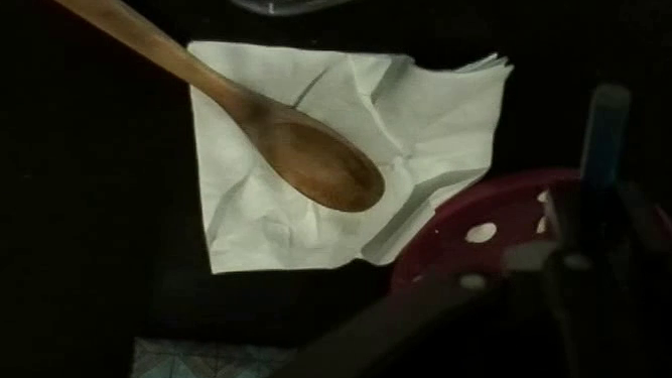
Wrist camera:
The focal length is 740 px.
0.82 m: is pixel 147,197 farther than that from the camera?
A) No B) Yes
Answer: A
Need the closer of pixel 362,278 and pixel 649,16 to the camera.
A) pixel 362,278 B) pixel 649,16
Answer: B
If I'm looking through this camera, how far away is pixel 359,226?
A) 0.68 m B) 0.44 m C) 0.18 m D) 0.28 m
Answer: B
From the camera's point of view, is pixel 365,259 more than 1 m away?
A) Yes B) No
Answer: B
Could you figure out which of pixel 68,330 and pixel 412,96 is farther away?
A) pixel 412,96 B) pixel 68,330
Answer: B
